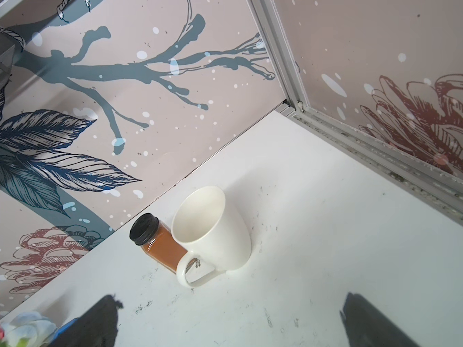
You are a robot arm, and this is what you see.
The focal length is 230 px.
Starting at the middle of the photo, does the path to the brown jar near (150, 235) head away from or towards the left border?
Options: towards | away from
towards
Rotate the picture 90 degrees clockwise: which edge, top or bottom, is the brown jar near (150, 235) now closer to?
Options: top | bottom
top
